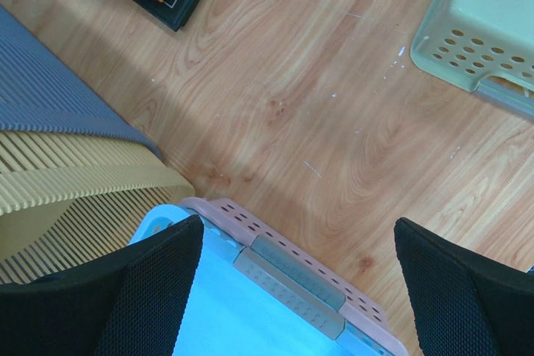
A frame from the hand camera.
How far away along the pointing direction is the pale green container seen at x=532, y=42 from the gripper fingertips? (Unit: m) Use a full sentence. The approach-axis offset between the TCP and the pale green container is 0.112 meters.
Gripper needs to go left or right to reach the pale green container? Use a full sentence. To line up with the pale green container, the gripper must shift right.
